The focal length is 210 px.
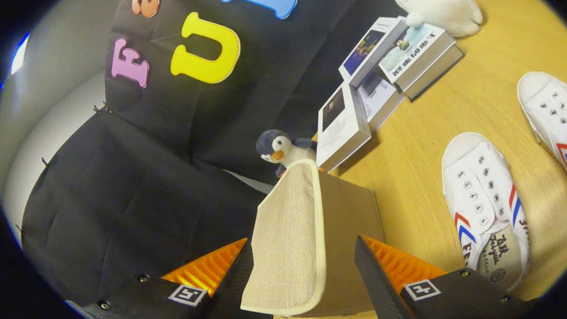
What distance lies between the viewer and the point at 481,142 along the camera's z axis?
0.149 metres

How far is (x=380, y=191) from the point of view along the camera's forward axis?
0.368 m

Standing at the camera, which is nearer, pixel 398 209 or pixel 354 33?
pixel 398 209

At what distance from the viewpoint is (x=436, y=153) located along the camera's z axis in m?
0.270

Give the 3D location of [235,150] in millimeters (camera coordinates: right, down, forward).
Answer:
(-263, -54, 1134)

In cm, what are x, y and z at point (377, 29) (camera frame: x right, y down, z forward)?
(24.2, -40.4, 42.5)

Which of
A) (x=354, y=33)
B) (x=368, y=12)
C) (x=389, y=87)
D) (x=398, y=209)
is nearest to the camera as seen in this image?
(x=398, y=209)

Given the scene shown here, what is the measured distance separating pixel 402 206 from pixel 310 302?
23.4 cm

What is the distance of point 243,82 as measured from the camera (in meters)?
0.826

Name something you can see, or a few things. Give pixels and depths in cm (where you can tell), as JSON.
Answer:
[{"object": "storage box lid", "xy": [290, 240]}, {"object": "table", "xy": [418, 144], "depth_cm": 31.8}]

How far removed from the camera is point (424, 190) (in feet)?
0.888

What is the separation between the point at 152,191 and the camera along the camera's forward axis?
873 mm

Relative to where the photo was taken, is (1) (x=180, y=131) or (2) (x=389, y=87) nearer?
(2) (x=389, y=87)

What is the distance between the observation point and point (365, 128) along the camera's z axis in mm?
420

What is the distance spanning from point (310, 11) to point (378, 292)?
2.727ft

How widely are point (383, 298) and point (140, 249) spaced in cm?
96.5

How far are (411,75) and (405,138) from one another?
14.1 cm

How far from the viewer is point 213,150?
1146mm
